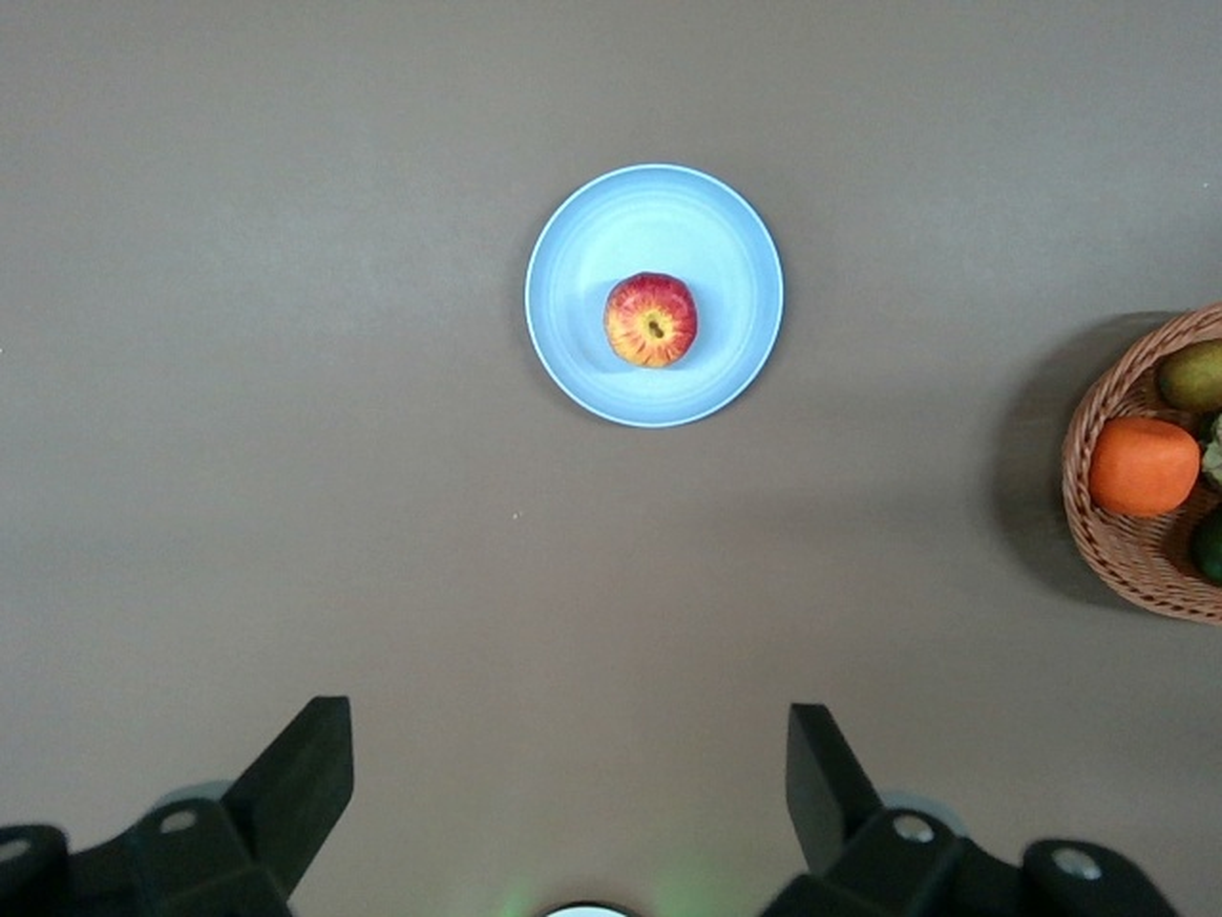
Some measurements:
(1) If you counted objects on each side of the photo's vertical midline, which side's count, right or left, would leave out the orange fruit near (x=1148, y=459)? Format: JSON
Solution: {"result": "left"}
(2) Would the apple near (x=652, y=306) slide through a gap that the blue plate near (x=673, y=220) only barely fits through? Format: JSON
Solution: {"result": "yes"}
(3) A tool is carried from the orange fruit near (x=1148, y=459) straight over to the apple near (x=652, y=306). Does it head left or right in the picture? Format: JSON
Solution: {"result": "left"}
